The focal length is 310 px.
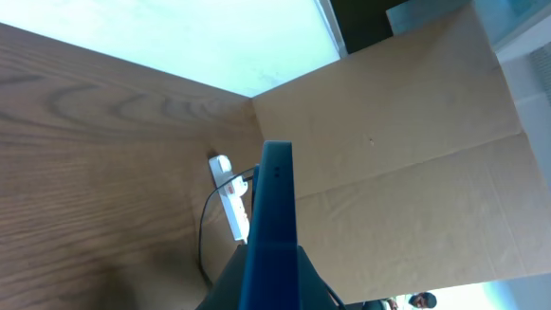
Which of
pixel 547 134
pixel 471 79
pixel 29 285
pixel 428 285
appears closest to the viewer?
pixel 29 285

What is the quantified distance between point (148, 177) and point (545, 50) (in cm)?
401.6

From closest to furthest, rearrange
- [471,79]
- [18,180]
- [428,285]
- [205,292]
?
[18,180]
[205,292]
[471,79]
[428,285]

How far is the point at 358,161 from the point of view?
3.370 feet

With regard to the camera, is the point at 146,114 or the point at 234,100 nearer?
the point at 146,114

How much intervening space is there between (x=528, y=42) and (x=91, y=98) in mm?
3366

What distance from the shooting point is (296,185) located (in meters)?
1.107

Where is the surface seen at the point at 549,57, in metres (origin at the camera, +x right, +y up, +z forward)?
(2.737, 0.975, 3.054)

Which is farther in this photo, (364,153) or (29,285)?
(364,153)

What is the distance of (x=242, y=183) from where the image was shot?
0.729 m

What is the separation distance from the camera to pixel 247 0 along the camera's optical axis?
1.661ft

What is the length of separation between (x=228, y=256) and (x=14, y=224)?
42.9cm

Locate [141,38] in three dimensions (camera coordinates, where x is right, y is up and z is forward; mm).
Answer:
(-227, 198, 516)

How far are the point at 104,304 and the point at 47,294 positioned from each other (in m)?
0.074

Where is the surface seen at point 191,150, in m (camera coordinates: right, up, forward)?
(-0.187, 0.010, 0.682)

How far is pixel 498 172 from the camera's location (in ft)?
2.909

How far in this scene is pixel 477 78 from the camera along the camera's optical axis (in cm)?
89.0

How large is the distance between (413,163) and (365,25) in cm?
47.0

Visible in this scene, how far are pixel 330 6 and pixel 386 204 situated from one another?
0.628m

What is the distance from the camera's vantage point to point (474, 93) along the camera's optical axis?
35.20 inches

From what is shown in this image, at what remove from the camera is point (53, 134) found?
1.295 ft

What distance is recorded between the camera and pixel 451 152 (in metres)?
0.925

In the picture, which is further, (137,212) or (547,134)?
(547,134)
